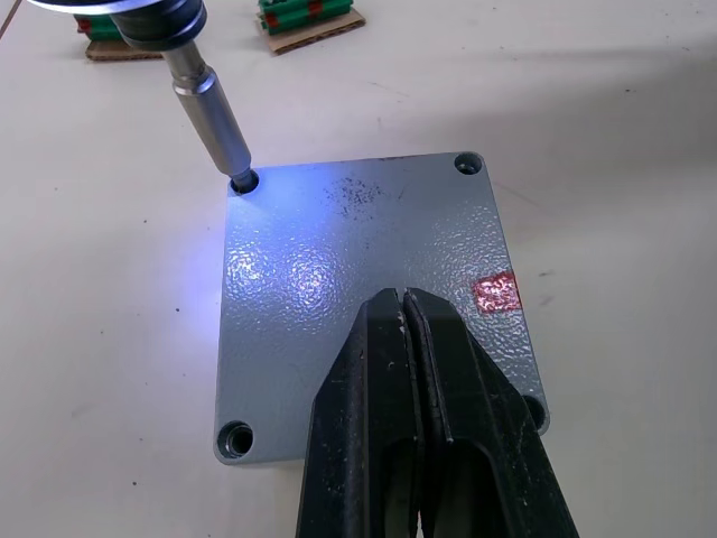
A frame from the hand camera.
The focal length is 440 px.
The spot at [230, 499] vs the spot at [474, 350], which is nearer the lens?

spot at [474, 350]

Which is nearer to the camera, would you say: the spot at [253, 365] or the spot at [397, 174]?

spot at [253, 365]

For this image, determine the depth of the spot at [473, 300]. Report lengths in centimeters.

10.5

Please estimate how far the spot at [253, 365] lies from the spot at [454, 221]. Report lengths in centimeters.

6.1

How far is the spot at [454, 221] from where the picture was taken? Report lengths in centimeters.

11.4

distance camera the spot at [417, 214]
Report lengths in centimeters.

11.5

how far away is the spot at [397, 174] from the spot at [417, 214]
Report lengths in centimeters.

1.3

